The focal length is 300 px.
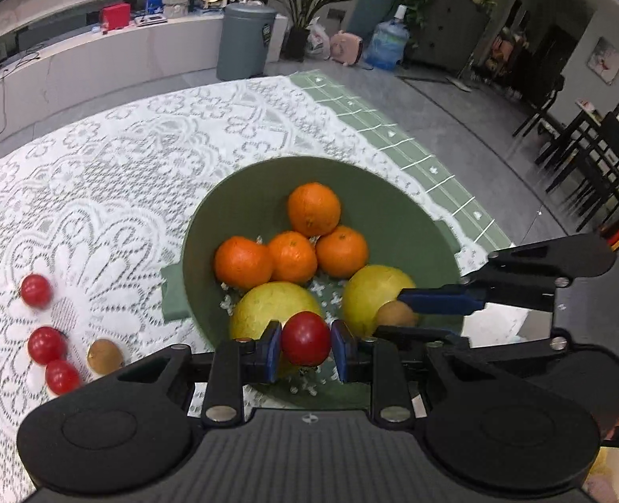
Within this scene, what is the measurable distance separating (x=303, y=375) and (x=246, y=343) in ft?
0.40

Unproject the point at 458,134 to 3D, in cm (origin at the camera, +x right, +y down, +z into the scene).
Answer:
(95.4, -75.1, 162.5)

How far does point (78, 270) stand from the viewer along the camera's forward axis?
0.688ft

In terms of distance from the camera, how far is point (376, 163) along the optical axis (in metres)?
0.40

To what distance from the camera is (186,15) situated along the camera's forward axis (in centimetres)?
104.4

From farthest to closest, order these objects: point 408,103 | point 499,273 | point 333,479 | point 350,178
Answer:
point 408,103
point 350,178
point 499,273
point 333,479

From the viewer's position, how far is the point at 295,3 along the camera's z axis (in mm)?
1314

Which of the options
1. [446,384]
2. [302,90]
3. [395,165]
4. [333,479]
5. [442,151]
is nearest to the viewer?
[333,479]

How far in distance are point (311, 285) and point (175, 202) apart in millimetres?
160

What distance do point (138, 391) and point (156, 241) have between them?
0.22 metres

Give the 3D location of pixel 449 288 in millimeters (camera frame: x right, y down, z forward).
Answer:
(85, 22, 166)

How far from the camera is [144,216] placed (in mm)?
260

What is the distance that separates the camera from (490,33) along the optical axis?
2.76 m

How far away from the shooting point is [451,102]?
2.01m

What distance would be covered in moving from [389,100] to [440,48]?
137.2 centimetres

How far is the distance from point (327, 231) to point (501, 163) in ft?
6.42

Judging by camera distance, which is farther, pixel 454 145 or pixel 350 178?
pixel 454 145

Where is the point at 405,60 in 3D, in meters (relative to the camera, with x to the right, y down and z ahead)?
(0.814, -1.631, 2.060)

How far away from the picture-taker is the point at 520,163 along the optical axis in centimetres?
178.0

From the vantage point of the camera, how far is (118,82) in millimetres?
1025

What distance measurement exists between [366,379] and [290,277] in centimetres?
14.0

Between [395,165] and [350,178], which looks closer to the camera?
[350,178]

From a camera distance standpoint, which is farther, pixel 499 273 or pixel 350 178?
pixel 350 178
